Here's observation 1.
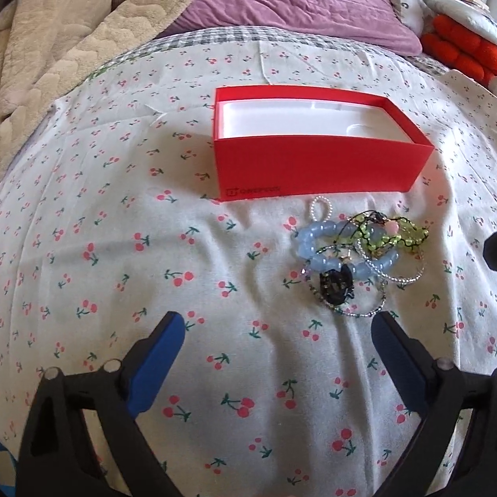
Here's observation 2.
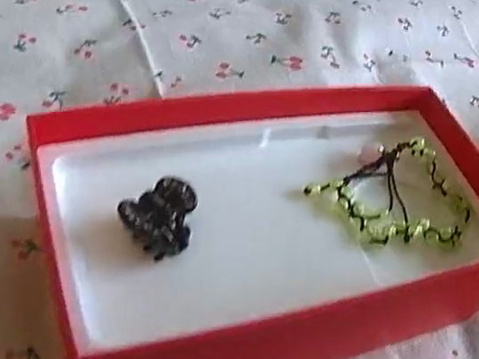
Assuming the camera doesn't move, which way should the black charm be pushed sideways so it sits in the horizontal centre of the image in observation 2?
right

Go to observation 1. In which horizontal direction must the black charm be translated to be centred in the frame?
left

